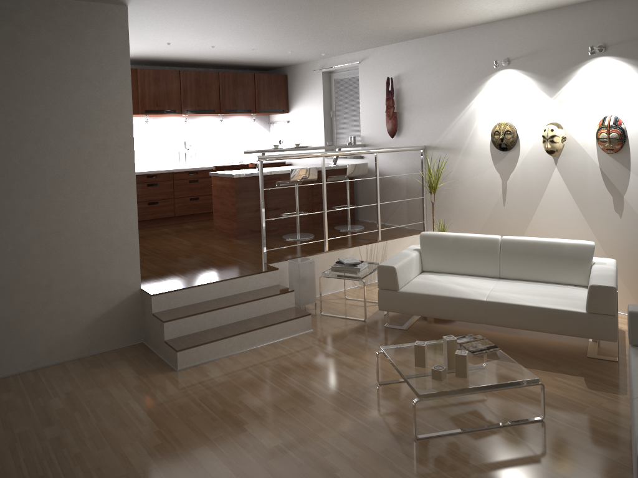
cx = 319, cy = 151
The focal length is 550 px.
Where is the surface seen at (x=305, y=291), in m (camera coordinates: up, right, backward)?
(-1.33, -0.13, -5.19)

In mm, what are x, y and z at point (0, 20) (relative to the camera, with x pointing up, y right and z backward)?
(955, -2305, -3955)

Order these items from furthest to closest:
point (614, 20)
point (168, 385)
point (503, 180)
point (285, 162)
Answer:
point (285, 162)
point (503, 180)
point (614, 20)
point (168, 385)

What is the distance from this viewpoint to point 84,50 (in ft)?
14.1

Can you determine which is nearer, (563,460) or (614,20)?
(563,460)

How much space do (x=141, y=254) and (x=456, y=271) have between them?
333 cm

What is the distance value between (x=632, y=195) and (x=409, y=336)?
2.28 meters

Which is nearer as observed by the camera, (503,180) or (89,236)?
(89,236)

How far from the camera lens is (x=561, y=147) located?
5166mm

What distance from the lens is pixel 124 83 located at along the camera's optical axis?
448cm

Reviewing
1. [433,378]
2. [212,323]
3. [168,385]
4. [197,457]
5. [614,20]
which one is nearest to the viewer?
[197,457]

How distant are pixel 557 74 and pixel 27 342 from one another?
5082mm

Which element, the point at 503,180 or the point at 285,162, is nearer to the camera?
the point at 503,180

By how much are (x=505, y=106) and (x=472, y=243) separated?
1.64 m

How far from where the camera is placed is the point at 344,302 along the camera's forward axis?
5.45 metres

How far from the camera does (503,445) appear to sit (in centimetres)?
290

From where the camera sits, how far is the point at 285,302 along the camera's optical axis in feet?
15.9

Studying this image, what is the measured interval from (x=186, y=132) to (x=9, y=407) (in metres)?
5.44

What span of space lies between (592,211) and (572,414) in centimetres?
231

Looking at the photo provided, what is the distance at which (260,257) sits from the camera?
18.2 feet

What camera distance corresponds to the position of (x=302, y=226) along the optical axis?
710 cm

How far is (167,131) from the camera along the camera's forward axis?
27.6 ft

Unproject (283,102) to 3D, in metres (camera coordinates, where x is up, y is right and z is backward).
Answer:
(0.81, -0.58, -8.91)
